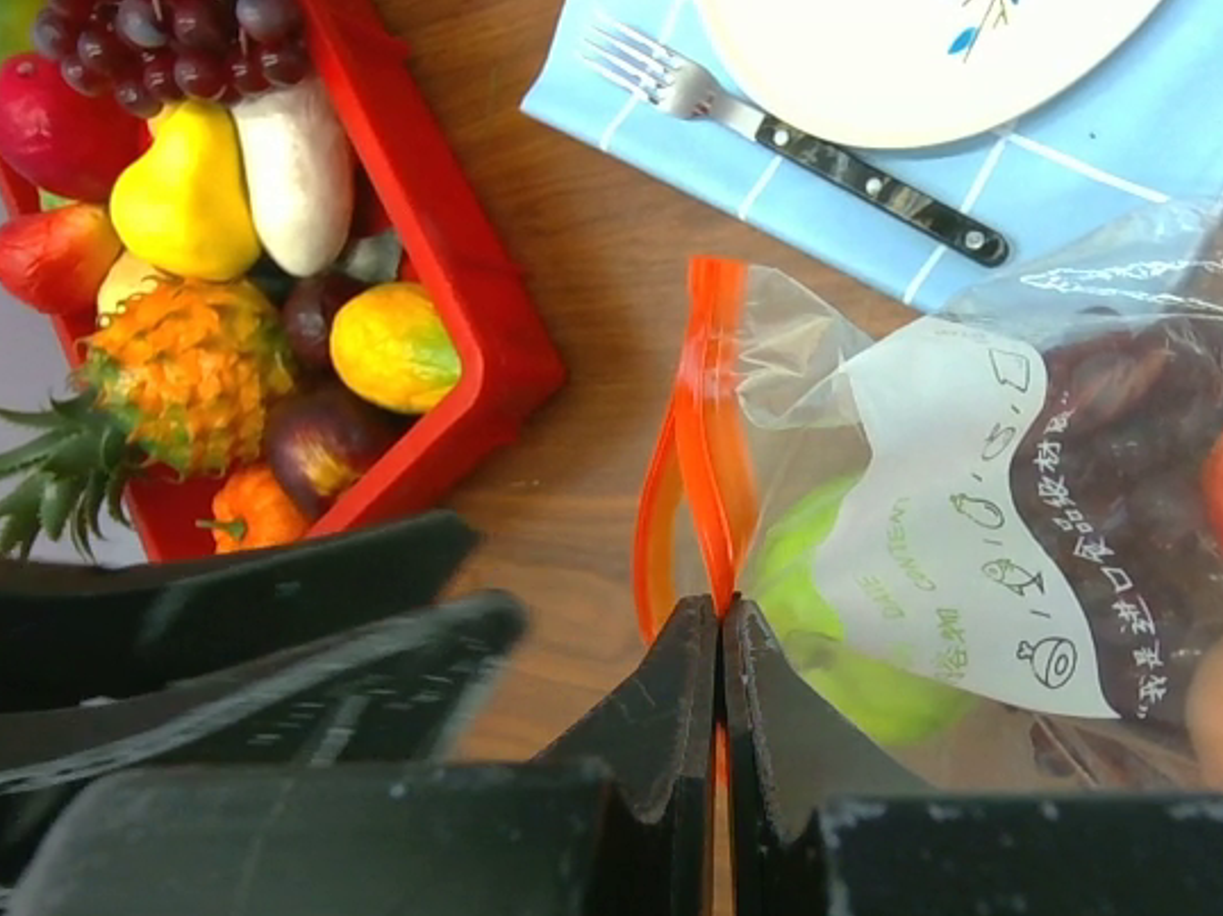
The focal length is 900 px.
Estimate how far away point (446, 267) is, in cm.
38.0
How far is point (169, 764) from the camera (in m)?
0.160
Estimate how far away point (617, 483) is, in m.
0.437
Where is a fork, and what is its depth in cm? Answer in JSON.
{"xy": [649, 69], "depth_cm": 39.9}
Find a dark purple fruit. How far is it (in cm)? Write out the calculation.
Location: (330, 437)
Edges: (278, 481), (360, 399)
Size in the image = sqrt((360 - 278)^2 + (481 - 399)^2) = 116 px
Physical size ≈ 5.8 cm
Distance = focal length * physical size / size in the image = 900 * 5.8 / 116 = 45.0 cm
